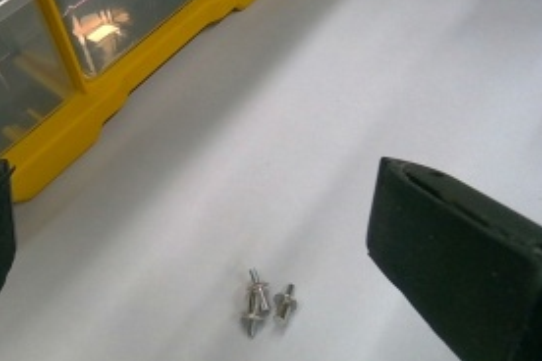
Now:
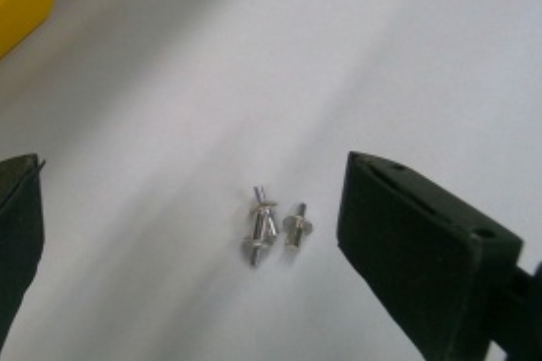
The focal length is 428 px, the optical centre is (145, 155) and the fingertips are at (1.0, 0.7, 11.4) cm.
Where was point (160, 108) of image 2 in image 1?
[176, 209]
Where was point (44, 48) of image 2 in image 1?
[92, 164]
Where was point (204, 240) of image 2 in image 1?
[209, 314]
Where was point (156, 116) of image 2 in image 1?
[173, 215]
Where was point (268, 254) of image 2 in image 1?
[263, 326]
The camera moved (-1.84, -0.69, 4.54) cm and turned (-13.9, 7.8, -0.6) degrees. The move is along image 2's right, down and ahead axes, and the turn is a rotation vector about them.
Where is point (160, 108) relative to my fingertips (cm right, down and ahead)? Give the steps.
Same point in image 1: (176, 209)
Lens distortion: small
Corrected for the turn = (176, 209) rotated by (13.9, -7.8, 0.6) degrees = (117, 105)
Shift in x = 117 - 160 = -43 px
Pixels from centre = 117 - 145 = -28 px
Depth = (focal length * move right - pixels from centre * move ahead) / shift = (428 * (-1.84) - (-28) * 4.54) / (-43) = (-787.52 - (-127.12)) / (-43) = -660.4 / (-43) = 15.4 cm
Right of the camera = (x - centre x) * depth / focal length = (160 - 145) * 15.4 / 428 = 0.5 cm
Down from the camera = (y - centre y) * depth / focal length = (108 - 155) * 15.4 / 428 = -1.7 cm
From the fingertips = (right, down, depth) - fingertips = (0.5, -1.7, 15.4) - (1.0, 0.7, 11.4) = (-0.5, -2.4, 4.0) cm
Between the fingers? no
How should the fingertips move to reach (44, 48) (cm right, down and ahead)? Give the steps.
Same point in image 1: (92, 164)
Lens distortion: small
Corrected for the turn = (92, 164) rotated by (13.9, -7.8, 0.6) degrees = (29, 56)
Shift in x = 29 - 44 = -15 px
Pixels from centre = 29 - 145 = -116 px
Depth = (focal length * move right - pixels from centre * move ahead) / shift = (428 * (-1.84) - (-116) * 4.54) / (-15) = (-787.52 - (-526.64)) / (-15) = -260.88 / (-15) = 17.4 cm
Right of the camera = (x - centre x) * depth / focal length = (44 - 145) * 17.4 / 428 = -4.1 cm
Down from the camera = (y - centre y) * depth / focal length = (48 - 155) * 17.4 / 428 = -4.3 cm
From the fingertips = (right, down, depth) - fingertips = (-4.1, -4.3, 17.4) - (1.0, 0.7, 11.4) = (-5.1, -5.0, 6.0) cm
Between the fingers? no
